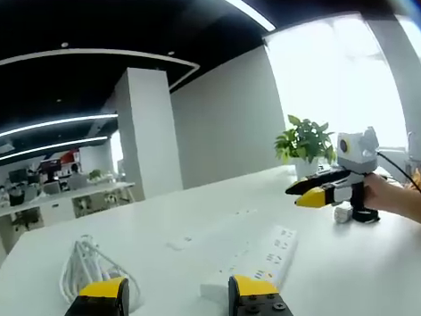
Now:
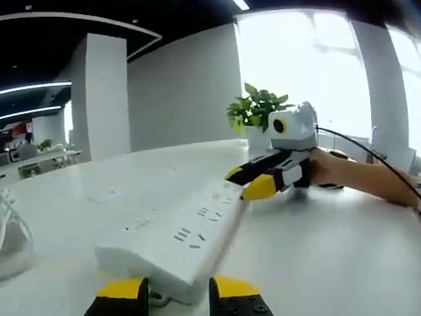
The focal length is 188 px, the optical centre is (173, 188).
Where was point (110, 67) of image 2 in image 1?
[154, 99]
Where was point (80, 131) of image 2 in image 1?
[131, 164]
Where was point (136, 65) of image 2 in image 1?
[178, 96]
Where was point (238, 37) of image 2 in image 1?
[271, 60]
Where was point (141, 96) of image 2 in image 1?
[187, 127]
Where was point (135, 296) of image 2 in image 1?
on the gripper
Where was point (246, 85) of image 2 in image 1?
[289, 116]
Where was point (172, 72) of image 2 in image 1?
[214, 101]
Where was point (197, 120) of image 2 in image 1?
[244, 147]
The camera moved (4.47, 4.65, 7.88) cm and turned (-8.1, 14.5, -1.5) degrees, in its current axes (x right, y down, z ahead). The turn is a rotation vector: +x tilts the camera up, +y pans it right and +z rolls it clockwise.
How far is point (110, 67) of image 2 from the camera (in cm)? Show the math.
Match in image 1: (154, 99)
Lens distortion: too large to triangulate
Estimated depth ≈ 257.6 cm
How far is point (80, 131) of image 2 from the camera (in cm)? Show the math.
Match in image 1: (131, 164)
Lens distortion: too large to triangulate
Estimated depth ≈ 261.6 cm
